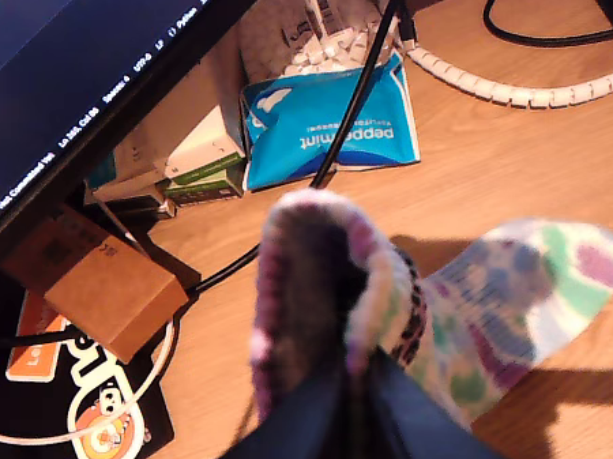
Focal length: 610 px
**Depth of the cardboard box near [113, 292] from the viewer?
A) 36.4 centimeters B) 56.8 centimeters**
A

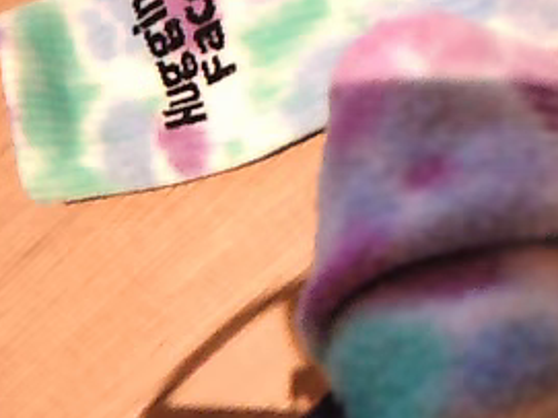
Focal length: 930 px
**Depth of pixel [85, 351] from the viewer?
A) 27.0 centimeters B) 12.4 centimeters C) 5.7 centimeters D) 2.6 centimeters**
A

